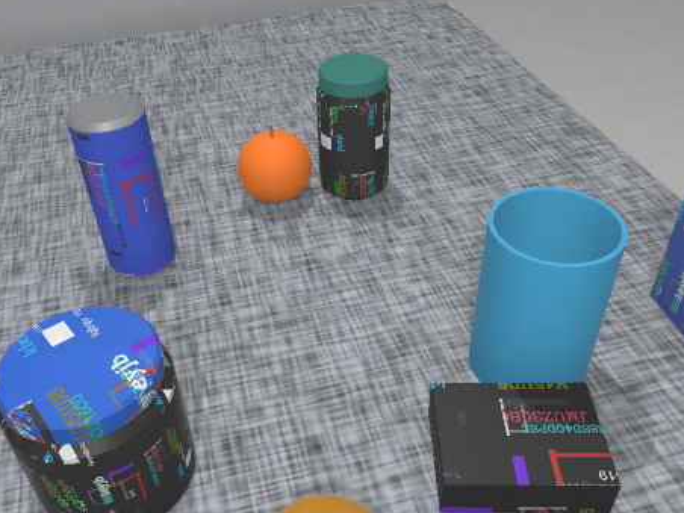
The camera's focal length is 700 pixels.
Could you tell me how far apart the jar seen at (353, 124) and pixel (304, 121) really are?
175 millimetres

Which one is farther, camera-wise: the jar seen at (353, 124) or the box seen at (519, 450)?
the jar

How far away does the mug seen at (542, 298) sit from the point where this was shot?
385 millimetres

